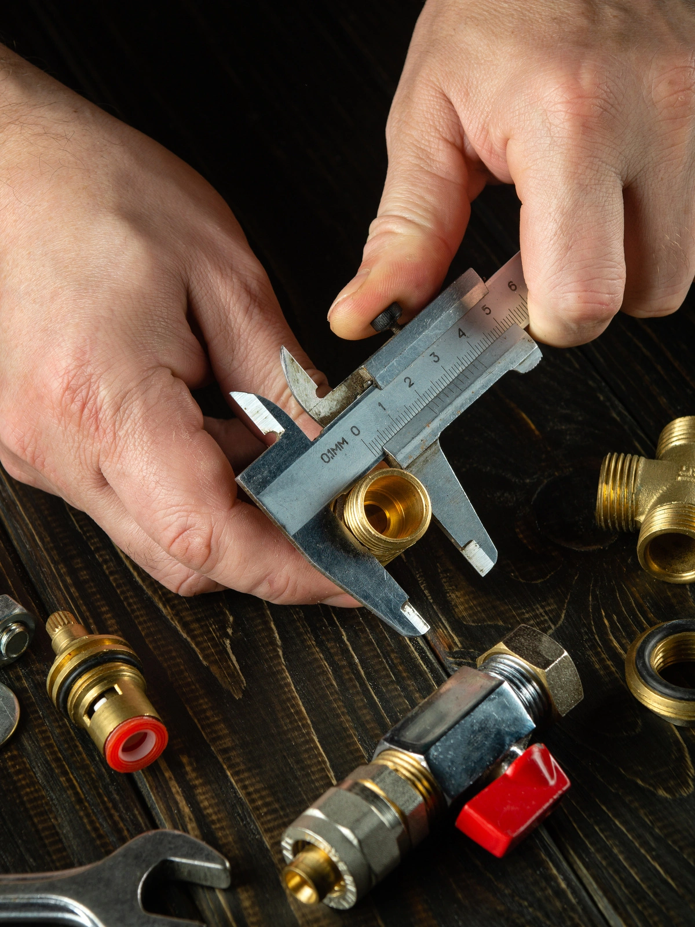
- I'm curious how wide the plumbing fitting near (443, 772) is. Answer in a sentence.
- In reality, the plumbing fitting near (443, 772) is 4.5 cm wide.
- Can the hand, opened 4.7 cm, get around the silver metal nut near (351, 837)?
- yep
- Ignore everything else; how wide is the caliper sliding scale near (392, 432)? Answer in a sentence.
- The caliper sliding scale near (392, 432) has a width of 8.8 cm.
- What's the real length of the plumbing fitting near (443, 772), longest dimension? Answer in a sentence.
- At its longest, the plumbing fitting near (443, 772) measures roughly 9.8 cm.
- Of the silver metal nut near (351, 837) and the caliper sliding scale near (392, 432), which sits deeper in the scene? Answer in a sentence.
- Checking the silver metal nut near (351, 837) against the caliper sliding scale near (392, 432), the farther from the camera turns out to be the caliper sliding scale.
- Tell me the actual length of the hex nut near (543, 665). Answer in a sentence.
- A ruler laid along the hex nut near (543, 665) would read about 2.8 cm.
